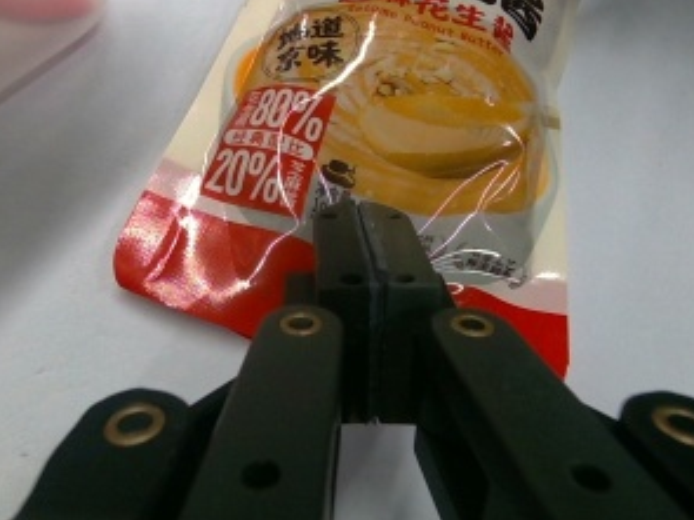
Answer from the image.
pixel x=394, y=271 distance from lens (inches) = 3.2
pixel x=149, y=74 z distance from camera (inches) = 5.1
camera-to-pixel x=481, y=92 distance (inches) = 4.6
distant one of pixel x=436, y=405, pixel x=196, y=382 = pixel x=196, y=382
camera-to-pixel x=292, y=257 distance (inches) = 3.8
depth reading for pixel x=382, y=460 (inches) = 3.9
